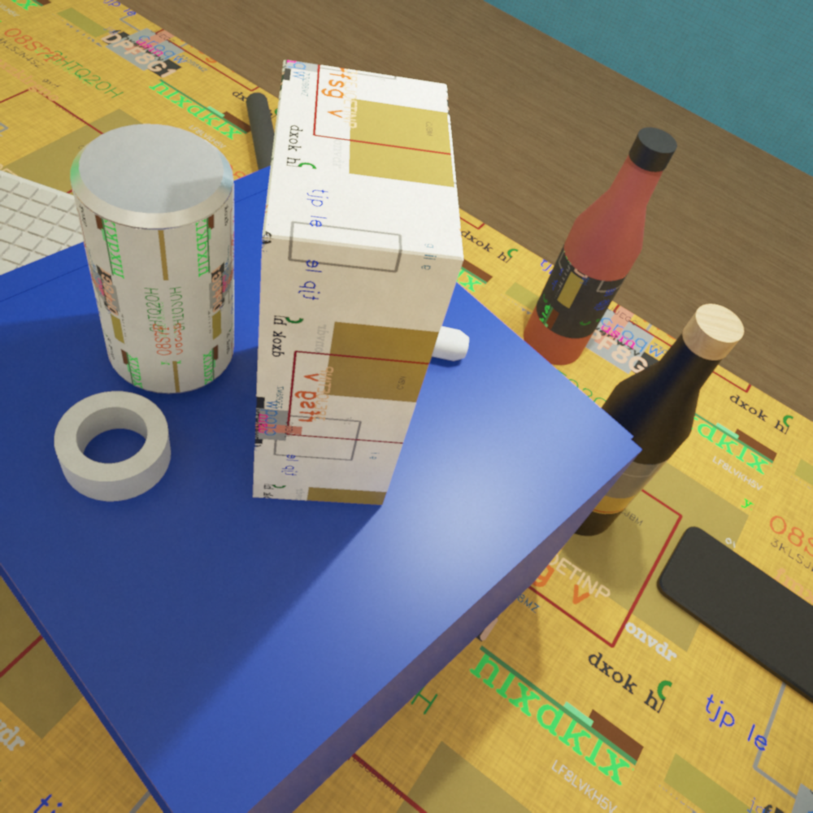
Input: Which would the camera see as farther away: the can at (159, 253) or the box at (350, 278)?
a: the box
b: the can
Output: b
Input: Depth of the spot at pixel (763, 608) from the viewer?
a: 605 mm
b: 2453 mm
c: 964 mm
d: 1538 mm
Output: a
Input: What's the depth to the spot at pixel (749, 449)?
a: 335 mm
b: 75 mm
c: 158 mm
d: 709 mm
Output: d
Input: Please verify whether the lens is less than 400 mm from the bottle at (597, 254).
a: No
b: Yes
Output: a
Input: What's the range from the camera to the spot at pixel (450, 254)?
a: 247 mm
b: 132 mm
c: 465 mm
d: 873 mm
Output: a
